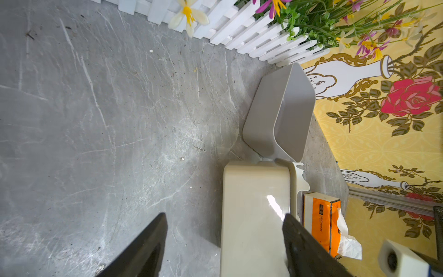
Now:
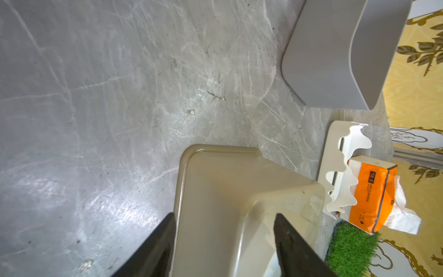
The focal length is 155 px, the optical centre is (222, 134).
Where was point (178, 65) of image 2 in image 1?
[176, 131]
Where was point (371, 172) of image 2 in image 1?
[320, 205]
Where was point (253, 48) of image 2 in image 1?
[223, 119]
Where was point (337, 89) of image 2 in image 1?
[273, 145]
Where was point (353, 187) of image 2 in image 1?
[310, 219]
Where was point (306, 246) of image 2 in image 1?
on the gripper
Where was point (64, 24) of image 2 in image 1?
[119, 113]
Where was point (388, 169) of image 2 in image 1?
[331, 202]
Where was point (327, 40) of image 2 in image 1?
[264, 117]
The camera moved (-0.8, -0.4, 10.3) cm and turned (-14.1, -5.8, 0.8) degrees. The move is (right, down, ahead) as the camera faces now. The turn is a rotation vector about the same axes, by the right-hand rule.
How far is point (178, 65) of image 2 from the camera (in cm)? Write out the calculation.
Same point in image 1: (176, 131)
Lens distortion: small, but non-square pixels can throw off triangulation
Depth by eye ≈ 15.3 cm
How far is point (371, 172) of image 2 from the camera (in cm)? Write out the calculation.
Same point in image 1: (320, 205)
Lens distortion: small
Without the rotation = (320, 205) rotated by (14.1, 5.8, -0.8) degrees = (335, 165)
Shift in x = 335 - 371 = -36 px
Pixels from centre = 335 - 222 = 113 px
Depth = (focal length · move right - pixels from centre · move ahead) / shift = (155 · (-0.8) - 113 · 10.3) / (-36) = (-124 - 1163.9) / (-36) = -1287.9 / (-36) = 35.8 cm
